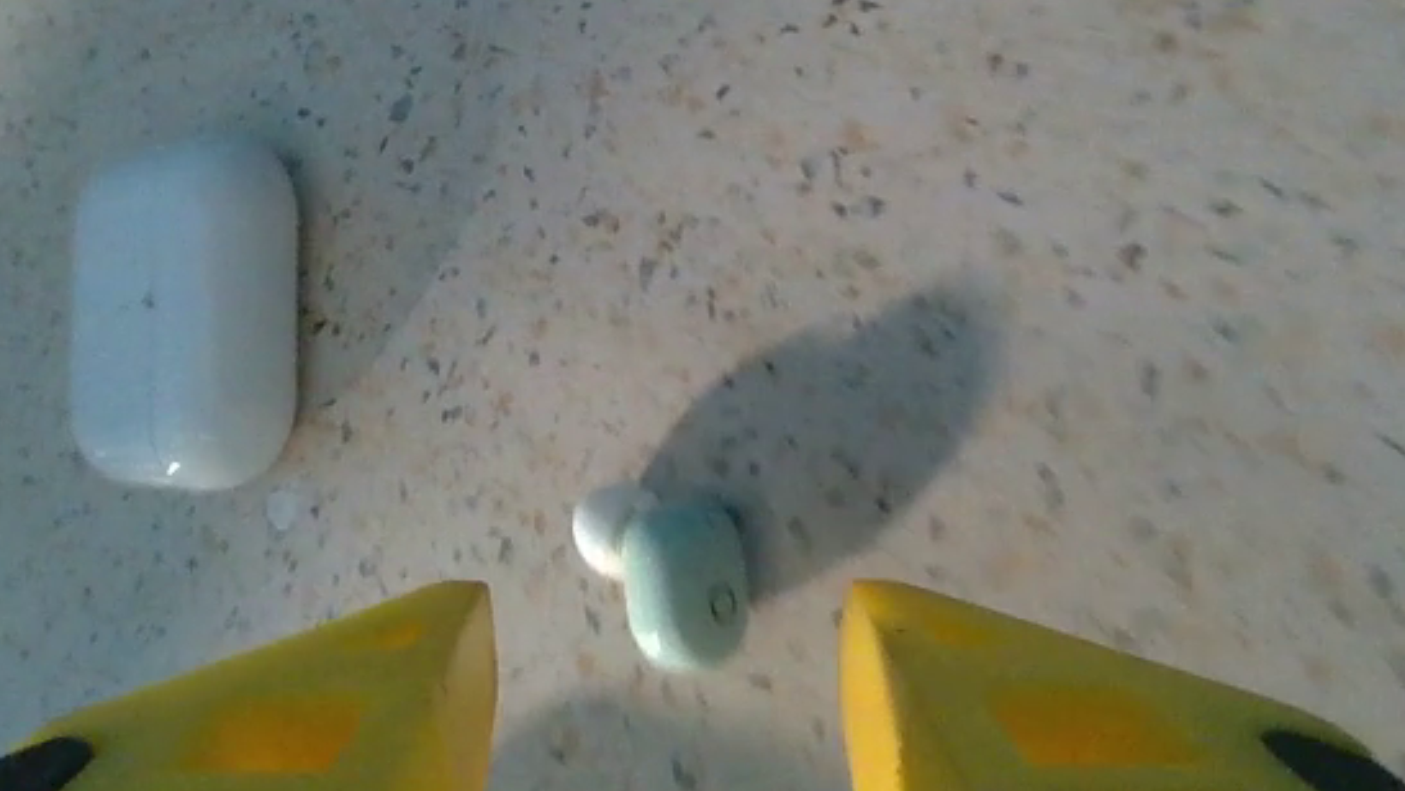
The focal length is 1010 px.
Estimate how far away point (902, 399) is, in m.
0.126
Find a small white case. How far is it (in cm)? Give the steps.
Pixel: (188, 229)
Opposite edges: (183, 145), (183, 486)
Apparent span = 486 - 145 = 341 px
Real span: about 5.6 cm
Distance = focal length * real span / apparent span = 1010 * 5.6 / 341 = 16.6 cm
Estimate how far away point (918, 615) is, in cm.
8.1
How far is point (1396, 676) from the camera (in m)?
0.101
